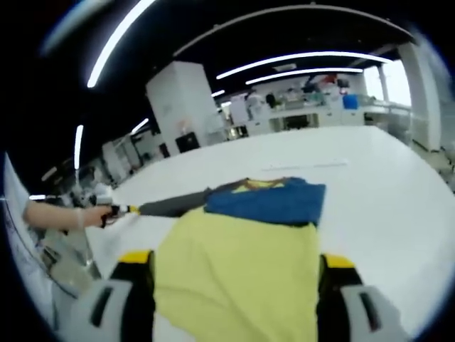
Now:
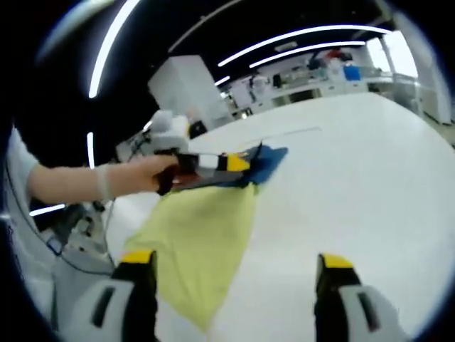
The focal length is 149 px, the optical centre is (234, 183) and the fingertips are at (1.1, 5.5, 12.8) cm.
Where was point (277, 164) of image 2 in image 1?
[322, 201]
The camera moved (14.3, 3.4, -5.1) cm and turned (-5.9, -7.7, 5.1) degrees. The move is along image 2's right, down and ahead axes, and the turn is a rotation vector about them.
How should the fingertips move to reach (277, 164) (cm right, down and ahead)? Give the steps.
In image 1: (322, 201)
Lens distortion: too large to triangulate
Depth ≈ 31.1 cm
Right of the camera ≈ 9.3 cm
Down from the camera ≈ -4.1 cm
Offset = (right, down, depth) - fingertips = (9.3, -4.1, 31.1) - (1.1, 5.5, 12.8) = (8.2, -9.6, 18.3) cm
Between the fingers? no
